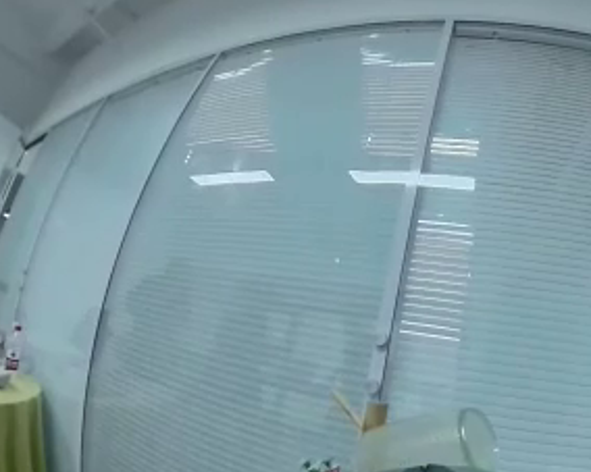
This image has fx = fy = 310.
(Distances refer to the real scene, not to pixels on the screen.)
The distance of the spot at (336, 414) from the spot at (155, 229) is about 0.906 meters.
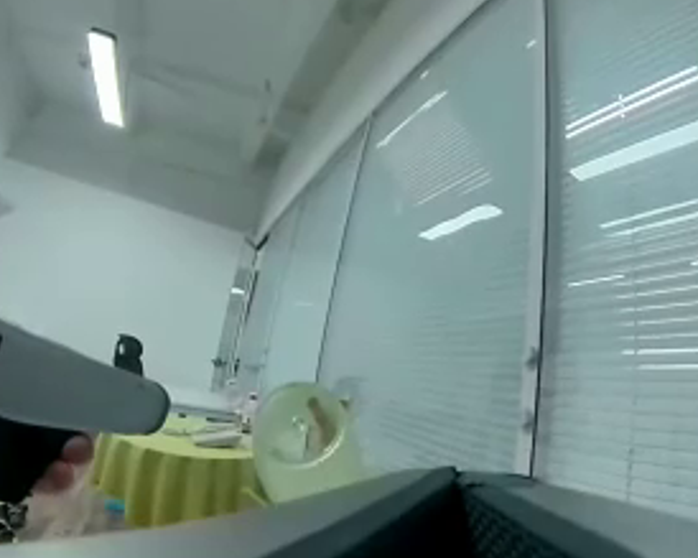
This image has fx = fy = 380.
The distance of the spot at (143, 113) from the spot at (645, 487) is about 4.656 meters.
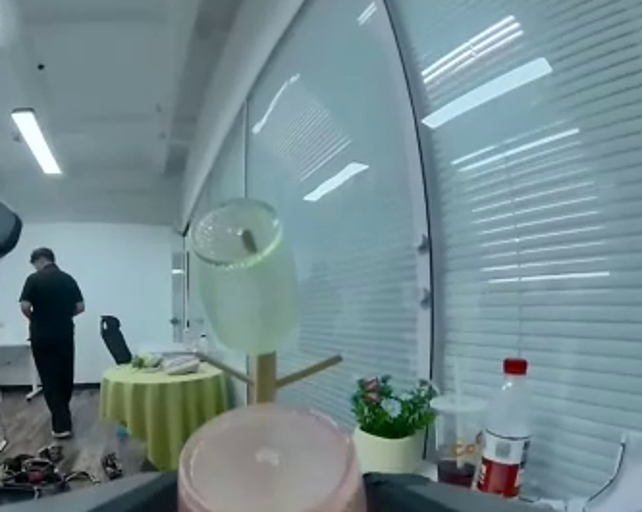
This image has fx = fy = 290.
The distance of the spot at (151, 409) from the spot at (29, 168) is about 3.933 meters.
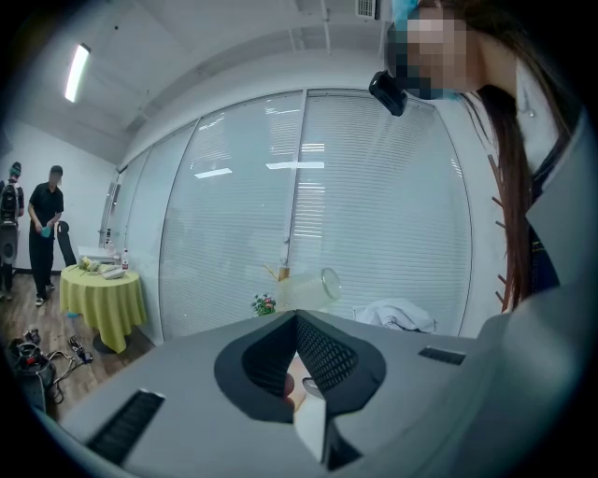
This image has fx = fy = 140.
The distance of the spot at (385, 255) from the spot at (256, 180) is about 0.791 meters.
